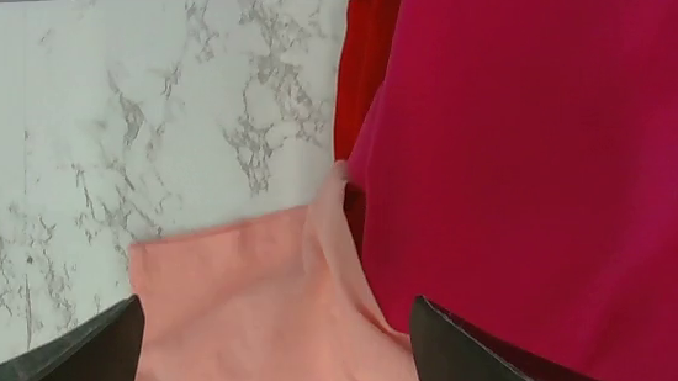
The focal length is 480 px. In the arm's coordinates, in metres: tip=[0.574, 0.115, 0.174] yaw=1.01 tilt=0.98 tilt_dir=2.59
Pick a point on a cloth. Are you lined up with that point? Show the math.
Cloth: pixel (514, 160)
Going straight down, the gripper lands at: (282, 306)
Offset right in the picture ≈ 0.095 m
Offset up in the picture ≈ 0.057 m
Picture right, in the arm's axes = (cos(yaw), sin(yaw)) = (cos(1.01), sin(1.01)) = (0.532, 0.847)
Picture up, in the arm's axes = (-sin(yaw), cos(yaw)) = (-0.847, 0.532)
Move = offset right × picture right + offset up × picture up = 0.095 × (0.532, 0.847) + 0.057 × (-0.847, 0.532) = (0.002, 0.111) m
New position = tip + move = (0.574, 0.115) + (0.002, 0.111) = (0.576, 0.226) m
Length of the move = √(0.002² + 0.111²) = 0.111 m
Lined up (within 0.02 m)? 0.111 ≥ 0.02, so no
